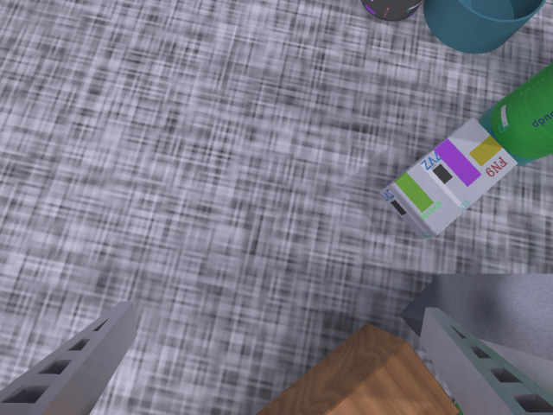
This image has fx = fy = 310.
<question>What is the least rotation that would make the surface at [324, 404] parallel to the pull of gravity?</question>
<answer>0°.</answer>
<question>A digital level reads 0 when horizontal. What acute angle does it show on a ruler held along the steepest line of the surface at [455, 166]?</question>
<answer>0°.</answer>
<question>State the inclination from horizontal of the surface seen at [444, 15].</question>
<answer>90°.</answer>
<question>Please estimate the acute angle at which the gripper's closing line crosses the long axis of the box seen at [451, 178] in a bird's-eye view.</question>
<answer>40°.</answer>
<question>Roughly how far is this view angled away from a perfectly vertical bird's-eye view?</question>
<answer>12°.</answer>
